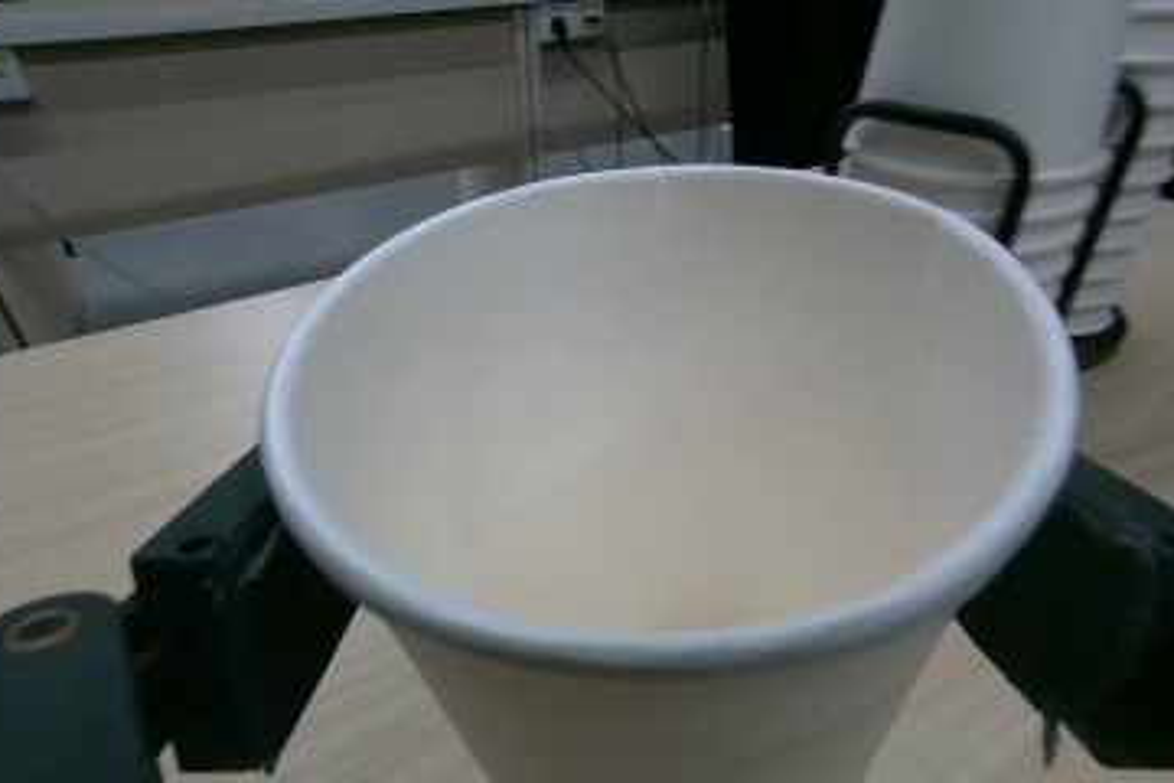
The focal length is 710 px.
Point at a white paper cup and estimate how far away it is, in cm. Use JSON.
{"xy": [666, 474], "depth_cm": 11.9}
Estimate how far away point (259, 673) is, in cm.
6.9
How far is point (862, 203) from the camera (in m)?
0.084
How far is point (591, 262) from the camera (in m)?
0.099
